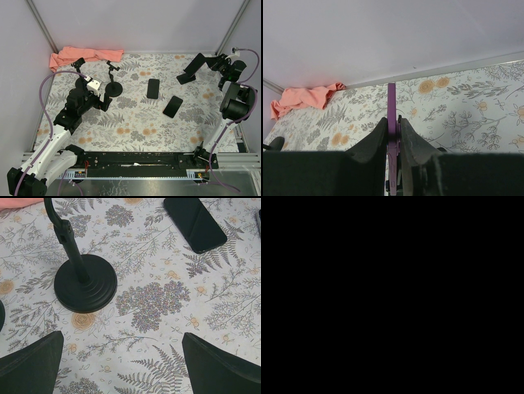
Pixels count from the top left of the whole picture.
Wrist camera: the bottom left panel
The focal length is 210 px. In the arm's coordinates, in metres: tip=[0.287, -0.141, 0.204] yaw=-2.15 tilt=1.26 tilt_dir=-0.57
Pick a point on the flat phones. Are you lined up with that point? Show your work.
Flat phones: at (195, 221)
Spot straight below the gripper: (128, 369)
Offset right in the image ≈ 0.134 m
Offset up in the image ≈ 0.283 m
Image right, in the arm's axes = (cos(yaw), sin(yaw)) = (cos(-2.15), sin(-2.15)) = (-0.547, -0.837)
Image up, in the arm's axes = (-sin(yaw), cos(yaw)) = (0.837, -0.547)
Move = offset right × image right + offset up × image up = 0.134 × (-0.547, -0.837) + 0.283 × (0.837, -0.547) = (0.164, -0.267) m
Target = tip + move = (0.287, -0.141) + (0.164, -0.267) = (0.451, -0.408) m
Length of the move = √(0.164² + (-0.267)²) = 0.313 m
Lined up (within 0.02 m)? 0.313 ≥ 0.02, so no
